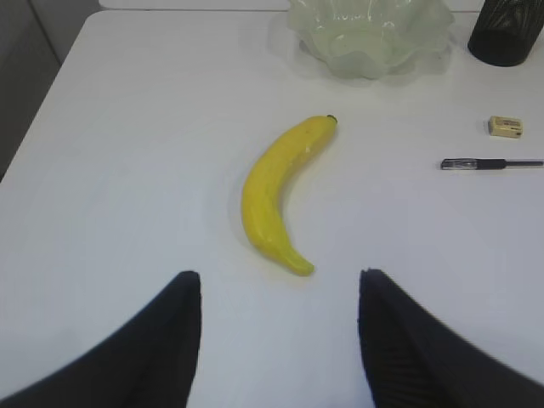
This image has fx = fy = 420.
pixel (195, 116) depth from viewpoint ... 51.1 cm
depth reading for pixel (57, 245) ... 39.8 cm
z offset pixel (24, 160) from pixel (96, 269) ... 8.5 cm
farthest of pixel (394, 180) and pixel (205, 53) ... Pixel (205, 53)
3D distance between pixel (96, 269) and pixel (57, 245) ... 5.1 cm
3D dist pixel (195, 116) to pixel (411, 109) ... 26.6 cm
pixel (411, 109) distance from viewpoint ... 51.6 cm
